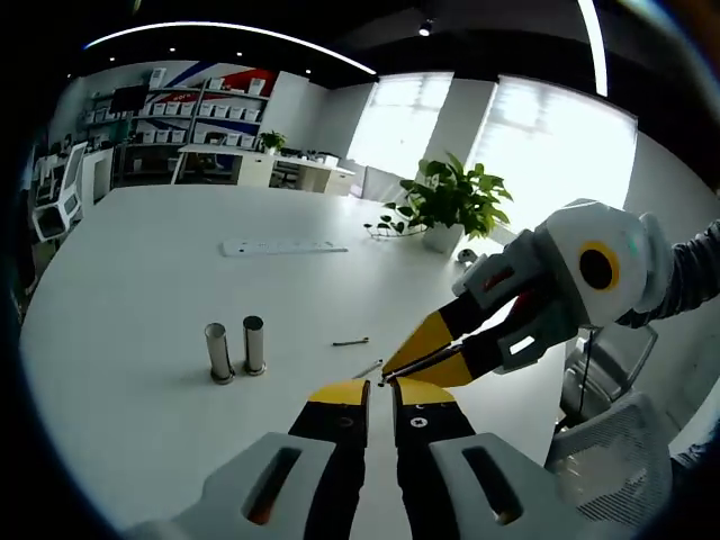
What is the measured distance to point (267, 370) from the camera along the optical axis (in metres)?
0.22

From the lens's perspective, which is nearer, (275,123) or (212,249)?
(212,249)

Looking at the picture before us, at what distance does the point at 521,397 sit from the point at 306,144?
5.91 m

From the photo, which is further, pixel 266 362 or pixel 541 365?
pixel 541 365

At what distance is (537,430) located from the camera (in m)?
0.23

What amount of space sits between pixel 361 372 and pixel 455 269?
56.4 centimetres

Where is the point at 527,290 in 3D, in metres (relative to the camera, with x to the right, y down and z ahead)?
(0.100, 0.011, 0.135)

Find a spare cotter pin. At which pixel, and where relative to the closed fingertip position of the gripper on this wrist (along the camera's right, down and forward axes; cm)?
(351, 340), offset (-3.6, 2.9, 19.5)

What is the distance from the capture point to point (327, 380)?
240mm

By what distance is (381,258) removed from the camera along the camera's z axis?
2.001 feet

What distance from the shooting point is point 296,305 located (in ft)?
1.10

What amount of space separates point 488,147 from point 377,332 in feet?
9.14

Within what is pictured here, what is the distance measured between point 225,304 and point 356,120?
4653 millimetres

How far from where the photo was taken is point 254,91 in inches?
129.49

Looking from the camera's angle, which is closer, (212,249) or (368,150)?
(212,249)

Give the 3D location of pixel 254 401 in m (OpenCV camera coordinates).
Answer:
(-0.115, 0.121, 0.183)

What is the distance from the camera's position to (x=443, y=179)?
0.78 m

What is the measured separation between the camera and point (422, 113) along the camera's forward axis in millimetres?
2870
